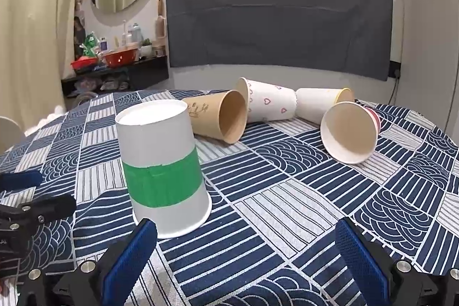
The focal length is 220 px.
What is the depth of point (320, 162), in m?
0.251
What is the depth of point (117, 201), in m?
0.188
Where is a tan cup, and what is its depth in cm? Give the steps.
Location: (216, 119)
Edge pixels: (213, 93), (221, 141)
Size in pixels = √((221 − 213)² + (141 − 93)²) = 49 px
Actual size ≈ 6.1 cm
Depth = focal length × actual size / size in pixels = 220 × 6.1 / 49 = 27.4 cm
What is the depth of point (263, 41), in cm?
93.1
